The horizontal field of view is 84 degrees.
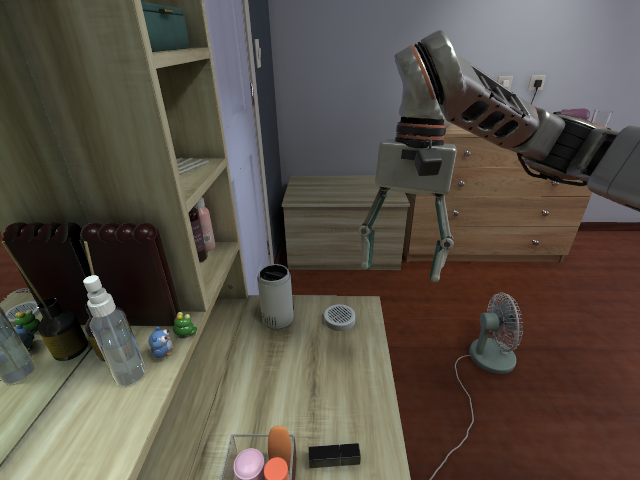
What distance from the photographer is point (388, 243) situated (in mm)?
2111

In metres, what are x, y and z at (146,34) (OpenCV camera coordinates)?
(-0.184, -0.218, 0.378)

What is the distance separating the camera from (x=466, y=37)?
2.017m

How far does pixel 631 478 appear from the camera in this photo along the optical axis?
1.164 m

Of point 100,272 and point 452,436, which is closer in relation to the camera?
point 100,272

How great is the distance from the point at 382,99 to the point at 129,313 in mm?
2054

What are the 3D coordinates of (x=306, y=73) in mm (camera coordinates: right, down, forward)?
(-81, -1001, 2140)

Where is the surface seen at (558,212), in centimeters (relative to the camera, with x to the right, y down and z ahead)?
(137.3, -15.8, 204.8)

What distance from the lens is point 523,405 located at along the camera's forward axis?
139.7 cm

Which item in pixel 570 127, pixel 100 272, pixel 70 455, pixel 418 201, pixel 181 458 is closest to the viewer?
pixel 70 455

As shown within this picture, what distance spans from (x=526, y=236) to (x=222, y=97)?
1.885 m

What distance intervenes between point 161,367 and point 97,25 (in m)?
0.400

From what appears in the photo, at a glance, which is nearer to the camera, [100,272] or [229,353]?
[100,272]

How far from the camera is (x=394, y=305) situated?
6.302ft

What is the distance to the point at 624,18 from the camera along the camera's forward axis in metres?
1.946

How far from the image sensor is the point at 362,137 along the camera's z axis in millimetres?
2318

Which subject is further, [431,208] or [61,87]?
[431,208]

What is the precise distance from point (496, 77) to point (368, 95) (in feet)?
2.487

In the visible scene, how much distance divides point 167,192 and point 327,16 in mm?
1955

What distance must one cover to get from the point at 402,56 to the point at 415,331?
1.532m

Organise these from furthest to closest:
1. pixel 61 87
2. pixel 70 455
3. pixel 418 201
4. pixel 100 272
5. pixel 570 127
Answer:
pixel 418 201 → pixel 570 127 → pixel 100 272 → pixel 61 87 → pixel 70 455

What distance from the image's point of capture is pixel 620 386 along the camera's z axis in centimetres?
146.3

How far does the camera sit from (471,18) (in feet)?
6.466
